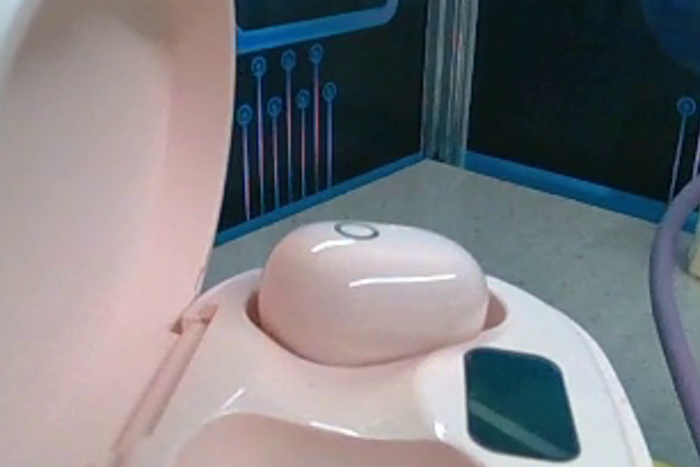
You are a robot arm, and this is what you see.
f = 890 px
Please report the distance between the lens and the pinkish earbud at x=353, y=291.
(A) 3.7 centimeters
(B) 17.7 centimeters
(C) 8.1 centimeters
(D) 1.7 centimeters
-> (C) 8.1 centimeters
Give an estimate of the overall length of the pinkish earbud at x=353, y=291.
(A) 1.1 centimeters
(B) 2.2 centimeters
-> (B) 2.2 centimeters
